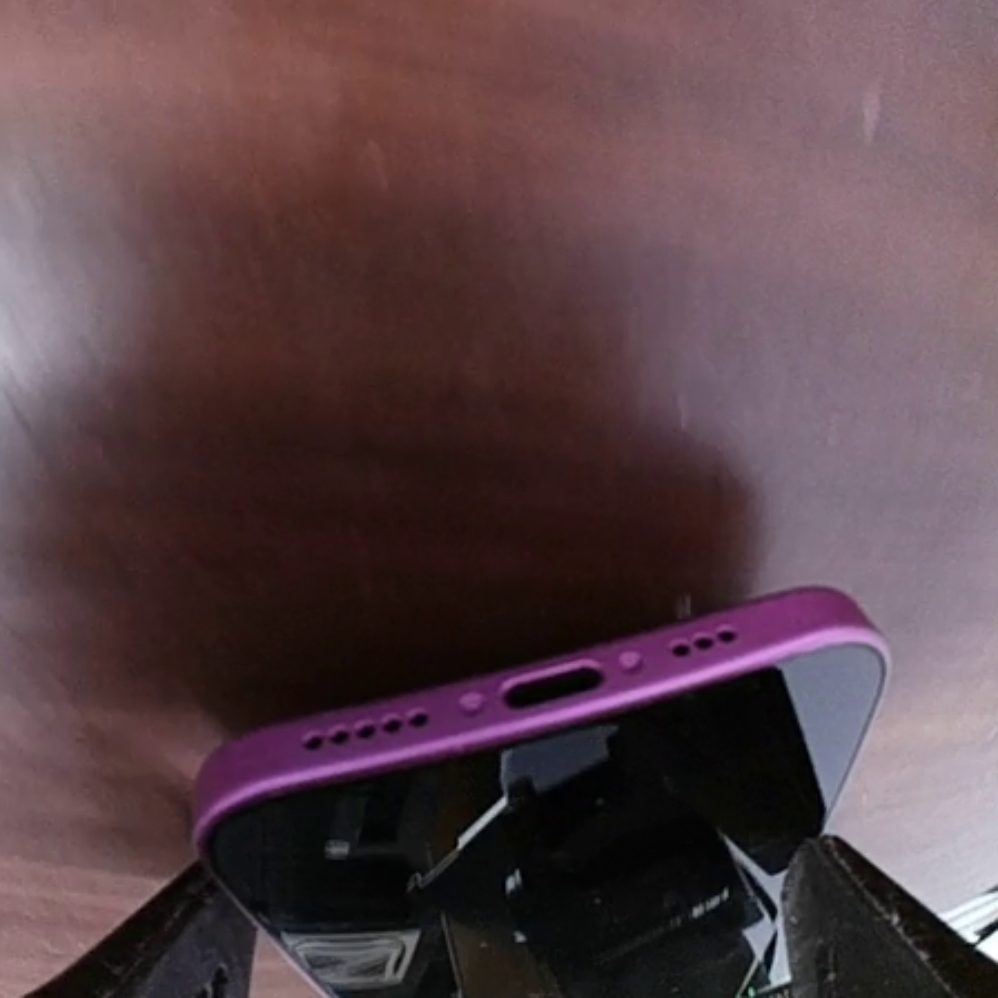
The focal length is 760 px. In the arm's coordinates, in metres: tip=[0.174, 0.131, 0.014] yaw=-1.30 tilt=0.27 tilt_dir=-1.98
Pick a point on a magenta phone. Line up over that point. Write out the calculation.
Magenta phone: at (551, 840)
Going straight down, the gripper lands at: (518, 894)
Error right in the picture ≈ 0.002 m
Error up in the picture ≈ 0.026 m
Picture right, in the arm's axes = (cos(yaw), sin(yaw)) = (cos(-1.30), sin(-1.30)) = (0.267, -0.964)
Picture up, in the arm's axes = (-sin(yaw), cos(yaw)) = (0.964, 0.267)
Move = error right × picture right + error up × picture up = 0.002 × (0.267, -0.964) + 0.026 × (0.964, 0.267) = (0.026, 0.005) m
New position = tip + move = (0.174, 0.131) + (0.026, 0.005) = (0.200, 0.136) m
Length of the move = √(0.026² + 0.005²) = 0.026 m
Lined up to begin with (within 0.02 m)? 0.026 ≥ 0.02, so no
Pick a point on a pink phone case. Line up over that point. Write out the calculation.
Pink phone case: at (442, 722)
Going straight down, the gripper lands at: (518, 894)
Error right in the picture ≈ -0.007 m
Error up in the picture ≈ 0.043 m
Picture right, in the arm's axes = (cos(yaw), sin(yaw)) = (cos(-1.30), sin(-1.30)) = (0.267, -0.964)
Picture up, in the arm's axes = (-sin(yaw), cos(yaw)) = (0.964, 0.267)
Move = error right × picture right + error up × picture up = -0.007 × (0.267, -0.964) + 0.043 × (0.964, 0.267) = (0.040, 0.018) m
New position = tip + move = (0.174, 0.131) + (0.040, 0.018) = (0.214, 0.149) m
Length of the move = √(0.040² + 0.018²) = 0.044 m
Lined up to begin with (within 0.02 m)? 0.044 ≥ 0.02, so no
